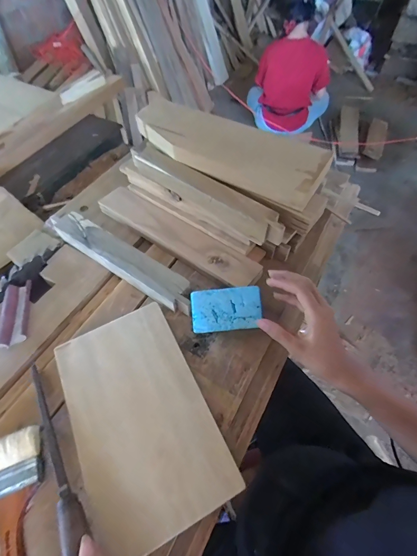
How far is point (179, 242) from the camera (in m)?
0.518
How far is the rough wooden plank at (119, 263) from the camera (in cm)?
50.6
